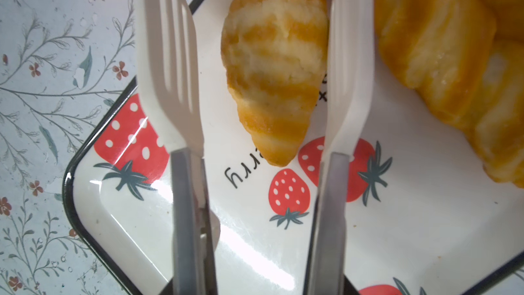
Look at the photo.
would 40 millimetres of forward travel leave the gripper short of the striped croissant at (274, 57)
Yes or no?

yes

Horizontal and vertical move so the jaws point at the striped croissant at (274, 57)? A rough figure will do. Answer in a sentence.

The offset is 7 millimetres to the right and 76 millimetres up.

